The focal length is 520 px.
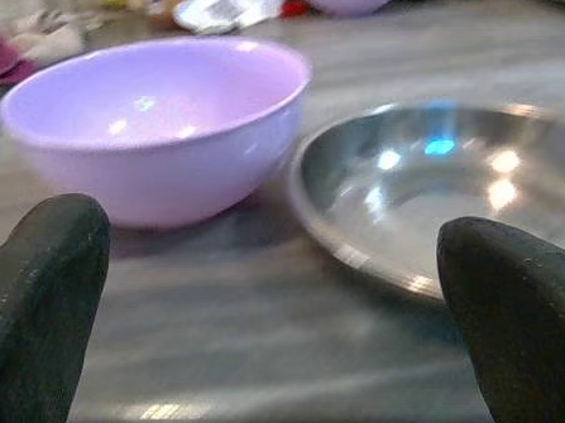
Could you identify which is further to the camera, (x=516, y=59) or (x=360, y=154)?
(x=516, y=59)

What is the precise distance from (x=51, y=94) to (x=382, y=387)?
0.211 m

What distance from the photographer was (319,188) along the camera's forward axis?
0.238 meters

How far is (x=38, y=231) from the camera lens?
0.078 metres

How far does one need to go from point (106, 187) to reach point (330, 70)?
280 mm

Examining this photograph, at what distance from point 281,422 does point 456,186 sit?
14.6cm

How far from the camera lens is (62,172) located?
197 mm

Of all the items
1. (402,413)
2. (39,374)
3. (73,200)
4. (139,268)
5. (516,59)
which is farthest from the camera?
(516,59)

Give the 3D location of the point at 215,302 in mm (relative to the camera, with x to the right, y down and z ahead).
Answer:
(-26, 36, 203)

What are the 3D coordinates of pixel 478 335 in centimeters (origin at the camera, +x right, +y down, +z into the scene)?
(3.3, 2.1, 9.1)

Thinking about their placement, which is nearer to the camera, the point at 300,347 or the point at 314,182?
the point at 300,347

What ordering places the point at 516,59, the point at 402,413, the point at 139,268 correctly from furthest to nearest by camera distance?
the point at 516,59, the point at 139,268, the point at 402,413

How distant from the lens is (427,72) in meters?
0.414

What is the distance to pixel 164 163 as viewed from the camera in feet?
0.625

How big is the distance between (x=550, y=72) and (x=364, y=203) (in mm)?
247

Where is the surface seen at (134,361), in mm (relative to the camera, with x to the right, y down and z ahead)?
(-52, 53, 180)

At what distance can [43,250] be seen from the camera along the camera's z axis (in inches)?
2.84

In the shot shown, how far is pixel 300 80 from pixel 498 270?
0.165m

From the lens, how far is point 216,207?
0.225 metres

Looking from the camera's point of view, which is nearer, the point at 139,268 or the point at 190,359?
the point at 190,359

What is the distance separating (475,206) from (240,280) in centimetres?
11.5

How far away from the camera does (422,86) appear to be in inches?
15.34

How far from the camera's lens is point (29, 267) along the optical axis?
0.068 metres
